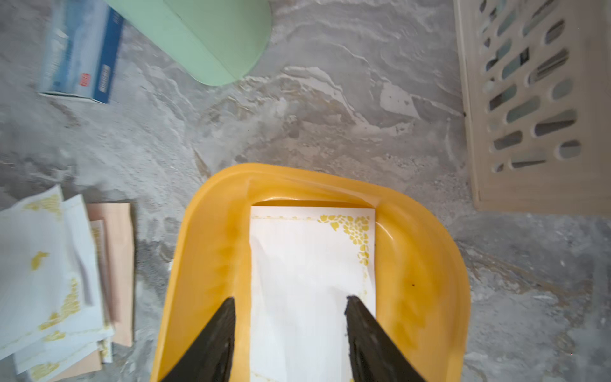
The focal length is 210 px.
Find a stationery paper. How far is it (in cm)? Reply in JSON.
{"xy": [312, 245], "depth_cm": 17.1}
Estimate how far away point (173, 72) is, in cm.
23.6
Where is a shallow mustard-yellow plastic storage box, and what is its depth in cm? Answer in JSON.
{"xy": [423, 300], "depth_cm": 13.1}
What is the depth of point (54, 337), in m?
0.25
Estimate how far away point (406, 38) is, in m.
0.17
